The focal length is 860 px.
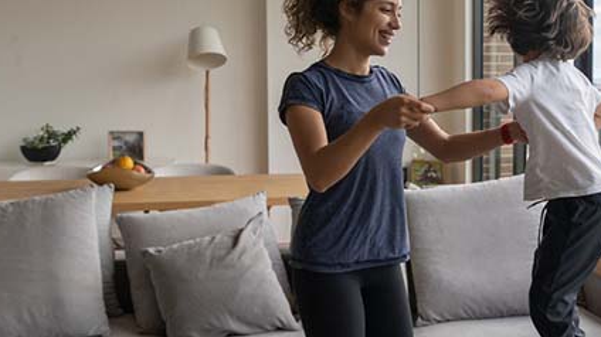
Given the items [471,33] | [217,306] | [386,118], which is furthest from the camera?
[471,33]

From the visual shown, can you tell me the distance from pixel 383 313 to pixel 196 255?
107 cm

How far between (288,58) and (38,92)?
1834 millimetres

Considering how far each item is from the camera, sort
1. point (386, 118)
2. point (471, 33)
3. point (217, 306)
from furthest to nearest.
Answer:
point (471, 33)
point (217, 306)
point (386, 118)

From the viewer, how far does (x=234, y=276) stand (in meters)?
2.86

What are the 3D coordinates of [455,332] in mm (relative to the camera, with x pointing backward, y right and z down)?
(-2832, 515, 544)

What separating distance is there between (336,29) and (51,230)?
1.43 m

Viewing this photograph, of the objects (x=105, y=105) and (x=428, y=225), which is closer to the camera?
(x=428, y=225)

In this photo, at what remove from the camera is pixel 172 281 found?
2846 millimetres

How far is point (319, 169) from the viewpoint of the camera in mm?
1723

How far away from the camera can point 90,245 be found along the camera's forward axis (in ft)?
9.76

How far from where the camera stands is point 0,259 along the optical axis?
9.32 feet

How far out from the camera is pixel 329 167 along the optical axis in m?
1.71

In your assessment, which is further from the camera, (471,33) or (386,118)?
(471,33)

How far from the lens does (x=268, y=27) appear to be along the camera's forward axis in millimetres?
6095

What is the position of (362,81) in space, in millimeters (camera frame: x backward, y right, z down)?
(-1921, 138, -195)

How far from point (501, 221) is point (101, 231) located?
1463 mm

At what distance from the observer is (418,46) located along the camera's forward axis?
599 cm

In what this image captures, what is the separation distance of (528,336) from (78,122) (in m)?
4.30

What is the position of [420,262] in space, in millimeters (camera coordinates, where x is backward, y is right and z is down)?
(-3027, 424, 334)

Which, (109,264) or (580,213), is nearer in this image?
(580,213)

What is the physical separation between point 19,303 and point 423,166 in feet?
11.9

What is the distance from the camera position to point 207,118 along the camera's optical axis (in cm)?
615
